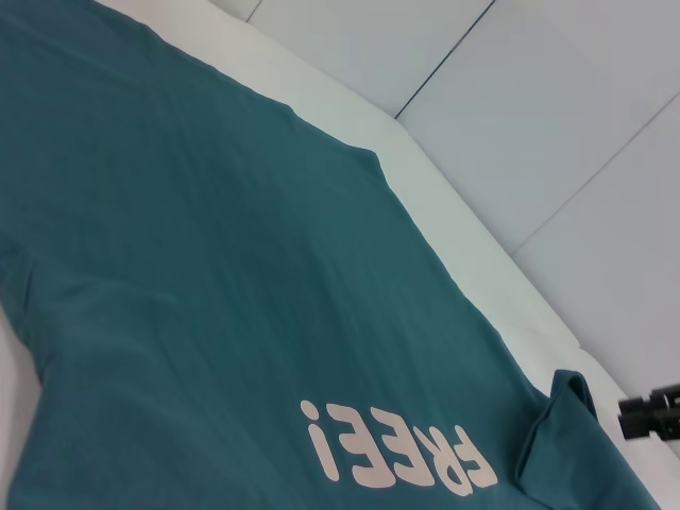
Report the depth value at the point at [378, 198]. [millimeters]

760mm

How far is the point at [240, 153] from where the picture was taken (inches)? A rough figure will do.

23in

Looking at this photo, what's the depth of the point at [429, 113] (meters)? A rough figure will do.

1.19m

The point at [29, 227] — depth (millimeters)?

315mm

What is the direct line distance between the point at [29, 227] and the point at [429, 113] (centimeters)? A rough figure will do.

97cm

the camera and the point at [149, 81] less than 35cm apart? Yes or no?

no

